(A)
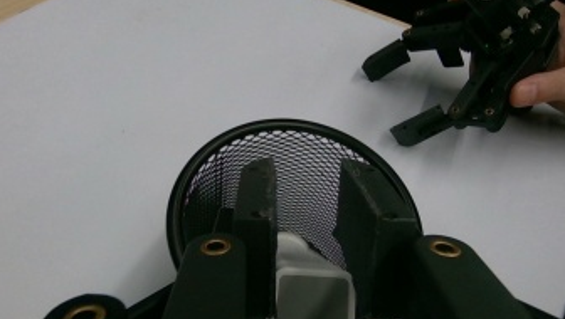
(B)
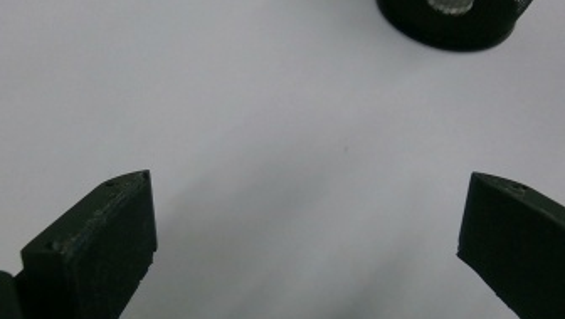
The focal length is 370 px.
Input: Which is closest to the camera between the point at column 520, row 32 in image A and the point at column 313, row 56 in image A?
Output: the point at column 520, row 32 in image A
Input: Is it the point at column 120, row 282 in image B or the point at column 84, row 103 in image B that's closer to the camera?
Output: the point at column 120, row 282 in image B
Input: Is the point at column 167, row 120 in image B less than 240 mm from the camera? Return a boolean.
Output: true
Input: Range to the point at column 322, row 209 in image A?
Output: approx. 185 mm
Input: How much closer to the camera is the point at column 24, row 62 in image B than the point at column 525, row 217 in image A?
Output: 78 mm
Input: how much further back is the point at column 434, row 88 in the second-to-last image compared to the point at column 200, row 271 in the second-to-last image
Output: approx. 290 mm
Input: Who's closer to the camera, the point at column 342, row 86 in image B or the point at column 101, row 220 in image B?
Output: the point at column 101, row 220 in image B
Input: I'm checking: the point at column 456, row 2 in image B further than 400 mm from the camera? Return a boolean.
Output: false
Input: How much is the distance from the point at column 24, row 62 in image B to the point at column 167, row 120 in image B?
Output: approx. 89 mm
